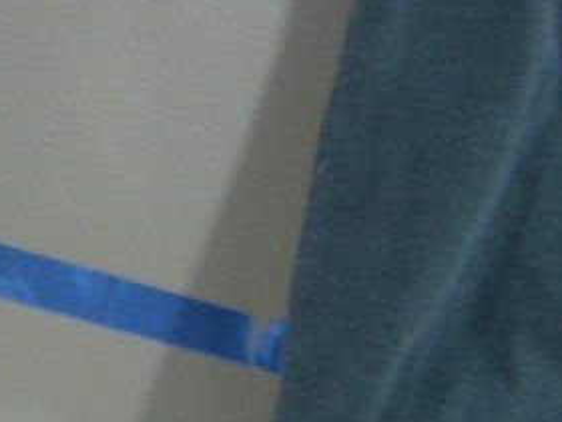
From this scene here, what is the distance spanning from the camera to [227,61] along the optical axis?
17.8 centimetres

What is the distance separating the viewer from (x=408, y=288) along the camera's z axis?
0.180m

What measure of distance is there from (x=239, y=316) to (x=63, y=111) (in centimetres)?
5.2

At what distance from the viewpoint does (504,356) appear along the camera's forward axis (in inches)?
7.68

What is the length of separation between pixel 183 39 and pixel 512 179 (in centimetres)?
7.2

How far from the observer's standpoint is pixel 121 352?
177 millimetres

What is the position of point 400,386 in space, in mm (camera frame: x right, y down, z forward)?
(24, 35, 189)

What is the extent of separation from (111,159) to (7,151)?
19 millimetres

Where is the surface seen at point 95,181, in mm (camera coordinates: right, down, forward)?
(-35, -5, 174)

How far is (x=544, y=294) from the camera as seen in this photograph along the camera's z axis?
0.644 feet

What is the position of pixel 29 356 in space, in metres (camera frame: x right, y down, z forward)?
(-0.047, 0.027, 0.173)

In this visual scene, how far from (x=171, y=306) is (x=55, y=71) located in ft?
0.163

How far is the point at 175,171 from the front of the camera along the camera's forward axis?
0.177 m

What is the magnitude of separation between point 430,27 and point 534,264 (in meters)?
0.053

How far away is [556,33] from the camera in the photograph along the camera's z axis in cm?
19.1

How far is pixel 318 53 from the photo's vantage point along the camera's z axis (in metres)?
0.182

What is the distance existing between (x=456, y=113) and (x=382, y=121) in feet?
0.048

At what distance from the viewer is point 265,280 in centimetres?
18.4
